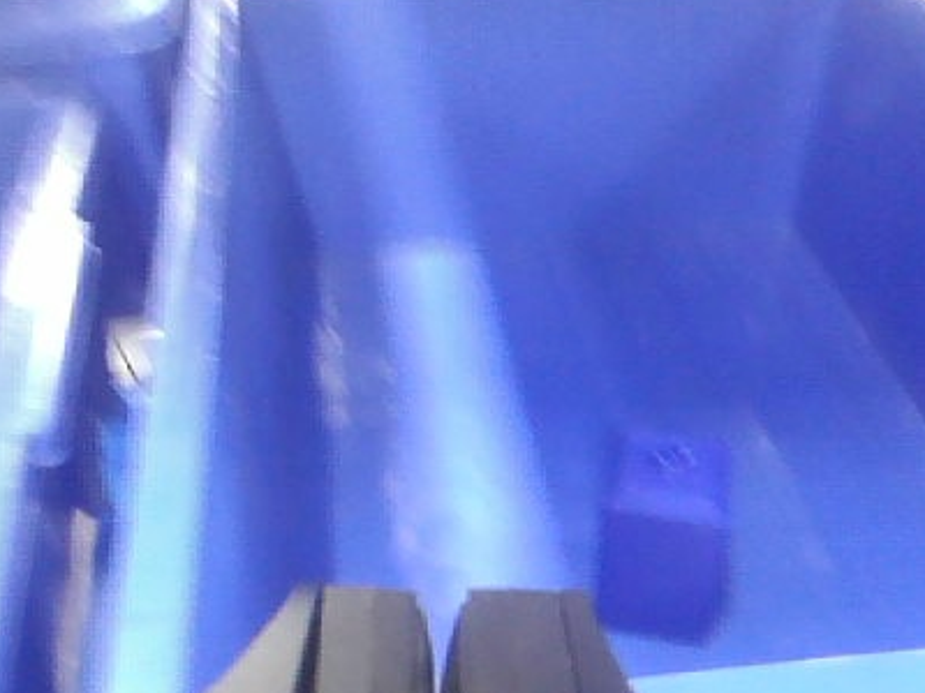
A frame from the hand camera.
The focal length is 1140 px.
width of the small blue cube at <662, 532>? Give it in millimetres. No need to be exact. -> 44
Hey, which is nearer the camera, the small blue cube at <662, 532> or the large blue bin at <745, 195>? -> small blue cube
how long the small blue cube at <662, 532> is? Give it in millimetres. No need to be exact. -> 80
